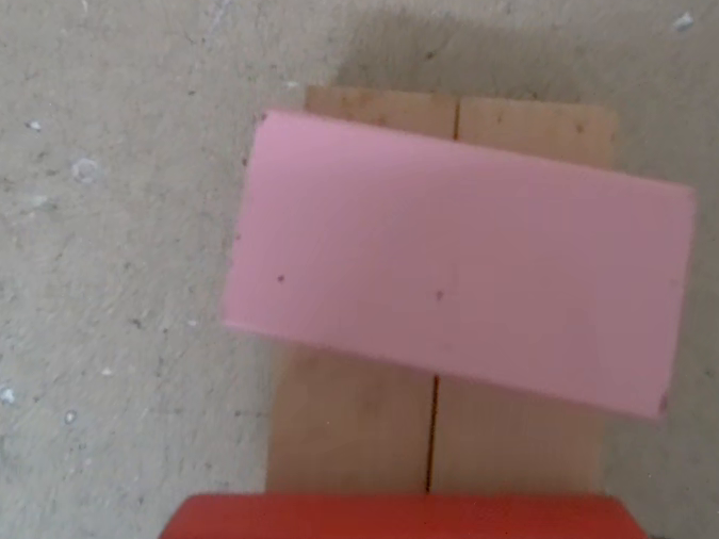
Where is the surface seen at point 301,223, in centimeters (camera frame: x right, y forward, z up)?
(-0.8, 9.9, 0.6)

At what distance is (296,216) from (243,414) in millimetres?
45

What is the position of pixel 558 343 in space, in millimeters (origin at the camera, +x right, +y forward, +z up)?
(26, 95, -9)

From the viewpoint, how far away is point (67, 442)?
134 mm

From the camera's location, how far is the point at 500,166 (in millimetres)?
96

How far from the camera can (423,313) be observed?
0.319ft

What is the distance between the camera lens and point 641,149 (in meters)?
0.12

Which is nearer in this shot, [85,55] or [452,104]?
[452,104]

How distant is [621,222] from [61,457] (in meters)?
0.10

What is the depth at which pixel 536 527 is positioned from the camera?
0.09 metres

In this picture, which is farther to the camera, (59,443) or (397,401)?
(59,443)

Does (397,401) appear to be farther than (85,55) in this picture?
No

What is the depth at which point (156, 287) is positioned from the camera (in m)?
0.13

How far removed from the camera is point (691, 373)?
0.396 feet

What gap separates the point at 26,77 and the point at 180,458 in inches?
2.81

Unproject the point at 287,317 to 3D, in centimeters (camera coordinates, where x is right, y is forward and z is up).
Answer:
(-1.0, 9.9, -0.6)

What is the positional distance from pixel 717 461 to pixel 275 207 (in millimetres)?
83

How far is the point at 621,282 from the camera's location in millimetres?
94

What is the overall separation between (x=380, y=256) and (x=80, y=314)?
64mm

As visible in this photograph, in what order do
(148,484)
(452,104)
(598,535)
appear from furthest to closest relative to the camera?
1. (148,484)
2. (452,104)
3. (598,535)

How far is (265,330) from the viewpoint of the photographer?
3.93 inches

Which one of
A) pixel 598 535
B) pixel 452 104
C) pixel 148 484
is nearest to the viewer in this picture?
pixel 598 535

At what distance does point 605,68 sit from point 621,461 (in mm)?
63
